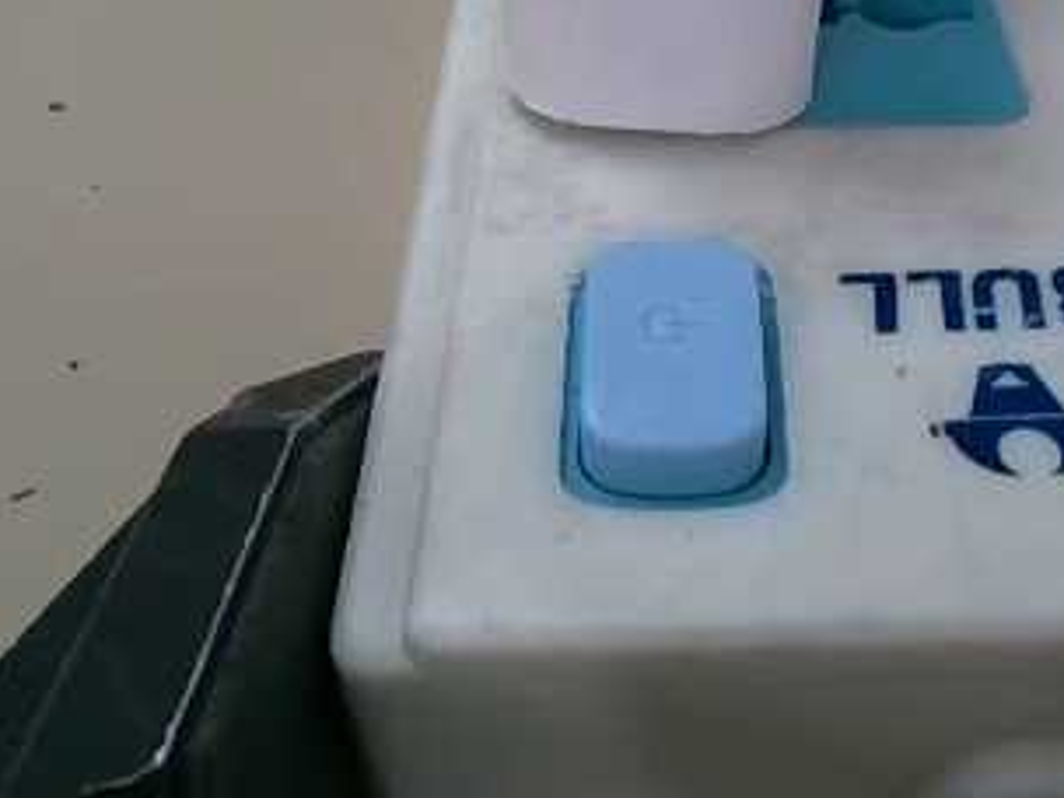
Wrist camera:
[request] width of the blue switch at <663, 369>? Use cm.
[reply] around 1.1 centimeters
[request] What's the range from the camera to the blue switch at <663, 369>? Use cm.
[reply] around 7.7 centimeters
